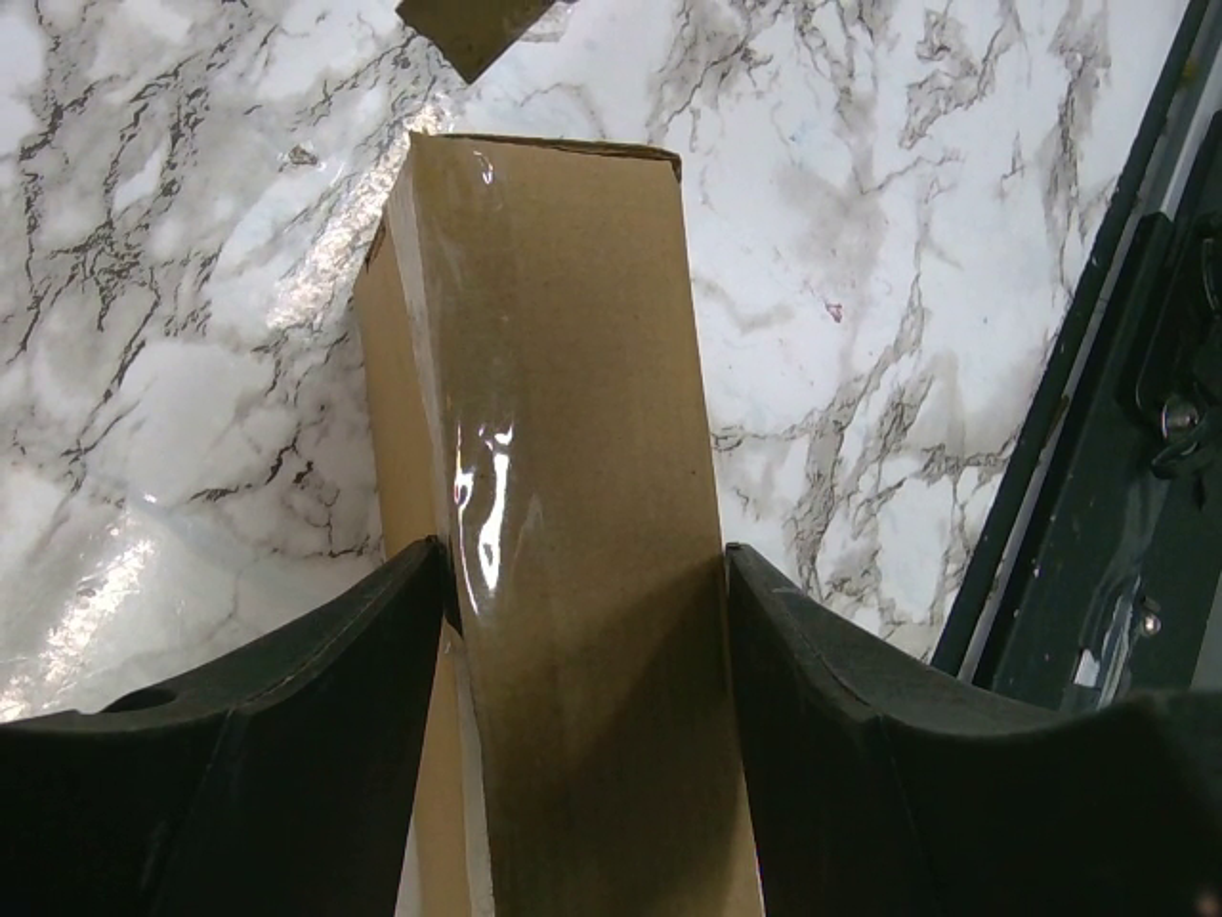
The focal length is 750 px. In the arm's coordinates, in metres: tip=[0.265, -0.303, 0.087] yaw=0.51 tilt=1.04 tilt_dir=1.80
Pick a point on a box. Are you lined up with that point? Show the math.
Box: at (541, 249)
Where the gripper would land if lowered straight down: (584, 561)
Offset right in the image ≈ -0.018 m
Offset up in the image ≈ 0.051 m
Image right, in the arm's axes = (cos(yaw), sin(yaw)) = (cos(0.51), sin(0.51)) = (0.873, 0.488)
Image up, in the arm's axes = (-sin(yaw), cos(yaw)) = (-0.488, 0.873)
Move = offset right × image right + offset up × image up = -0.018 × (0.873, 0.488) + 0.051 × (-0.488, 0.873) = (-0.041, 0.036) m
Target = tip + move = (0.265, -0.303) + (-0.041, 0.036) = (0.224, -0.267) m
Distance to move = √((-0.041)² + 0.036²) = 0.055 m
Lined up (within 0.02 m)? 0.055 ≥ 0.02, so no
